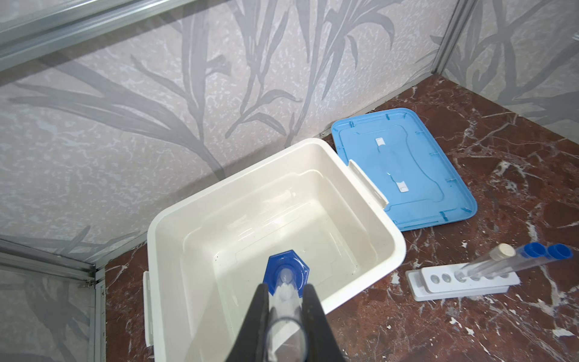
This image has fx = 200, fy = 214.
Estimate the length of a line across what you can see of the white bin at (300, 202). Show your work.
Real size ≈ 37.5 cm
Opposite edges: (145, 310), (381, 194)
Size in the image = √((381 - 145)² + (310 - 194)²) = 263 px
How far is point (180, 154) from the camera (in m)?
0.452
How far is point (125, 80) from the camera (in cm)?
32.1
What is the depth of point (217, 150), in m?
0.495
